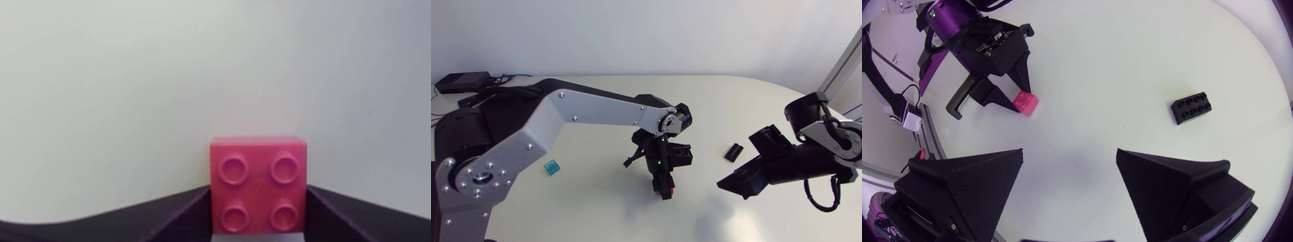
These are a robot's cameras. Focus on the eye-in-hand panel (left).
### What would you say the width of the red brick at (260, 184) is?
3.1 centimeters

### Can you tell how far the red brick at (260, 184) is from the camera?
9.8 centimeters

